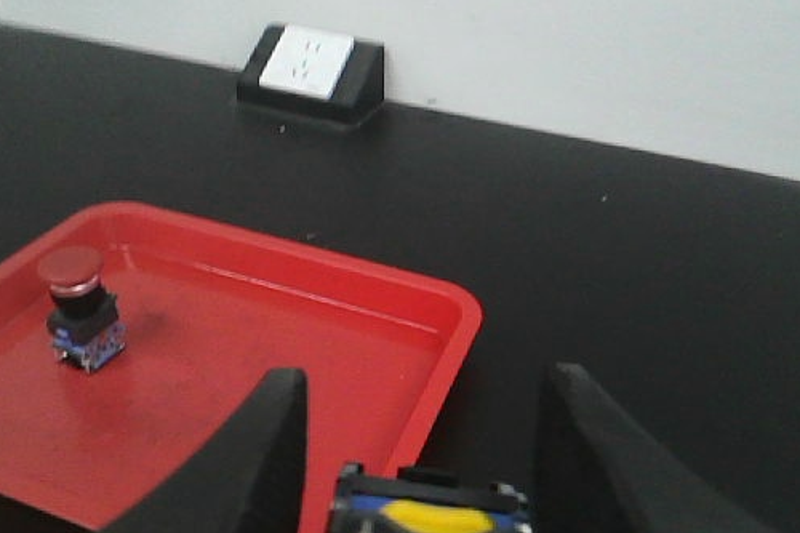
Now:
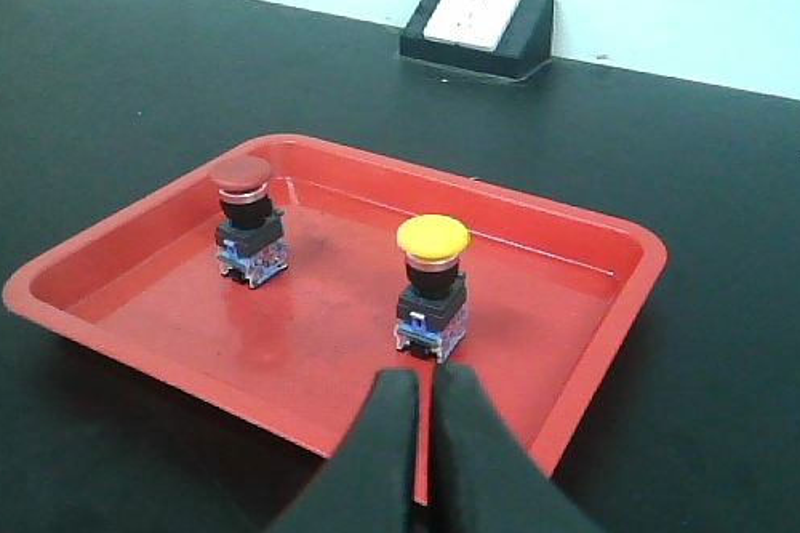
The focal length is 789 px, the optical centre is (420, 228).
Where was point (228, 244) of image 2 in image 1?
[61, 333]
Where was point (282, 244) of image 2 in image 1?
[118, 326]
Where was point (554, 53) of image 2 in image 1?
[387, 97]
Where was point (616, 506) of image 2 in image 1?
out of view
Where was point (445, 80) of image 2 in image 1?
[282, 128]
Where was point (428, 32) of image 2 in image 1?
[263, 80]
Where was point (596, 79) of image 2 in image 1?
[425, 124]
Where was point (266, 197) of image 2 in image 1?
[99, 287]
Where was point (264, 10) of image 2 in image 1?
[92, 50]
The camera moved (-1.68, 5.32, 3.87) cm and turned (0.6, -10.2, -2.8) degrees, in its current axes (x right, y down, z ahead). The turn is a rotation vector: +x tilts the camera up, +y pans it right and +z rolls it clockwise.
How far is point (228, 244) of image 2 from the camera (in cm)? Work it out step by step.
Match in image 1: (61, 333)
Lens distortion: small
Without the rotation = (61, 333) rotated by (-0.6, 10.2, 2.8) degrees = (215, 321)
Parallax in y = 321 - 244 = 77 px
Pixels from centre = 321 - 228 = 93 px
Depth = (focal length · move down - pixels from centre · move ahead) / parallax = (789 · 5.32 - 93 · 3.87) / 77 = (4197.48 - 359.91) / 77 = 3837.57 / 77 = 49.8 cm
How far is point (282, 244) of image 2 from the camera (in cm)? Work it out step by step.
Match in image 1: (118, 326)
Lens distortion: small
Without the rotation = (118, 326) rotated by (-0.6, 10.2, 2.8) degrees = (266, 318)
Parallax in y = 318 - 244 = 74 px
Pixels from centre = 318 - 228 = 90 px
Depth = (focal length · move down - pixels from centre · move ahead) / parallax = (789 · 5.32 - 90 · 3.87) / 74 = (4197.48 - 348.3) / 74 = 3849.18 / 74 = 52.0 cm
